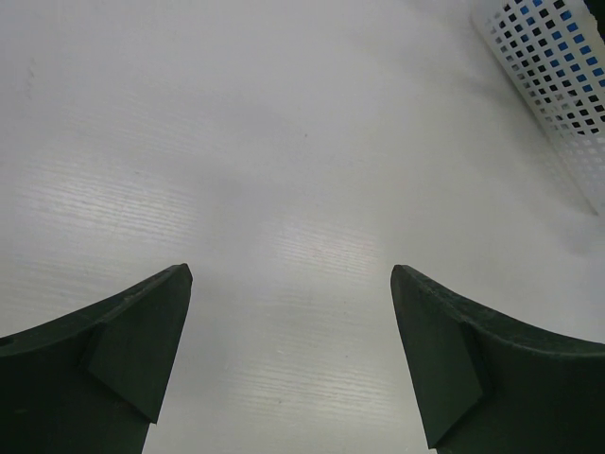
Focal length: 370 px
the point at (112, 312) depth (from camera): 0.094 meters
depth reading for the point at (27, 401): 0.064 meters
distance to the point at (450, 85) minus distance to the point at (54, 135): 0.115 meters
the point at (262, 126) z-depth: 0.284 meters
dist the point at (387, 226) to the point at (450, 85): 0.155 meters
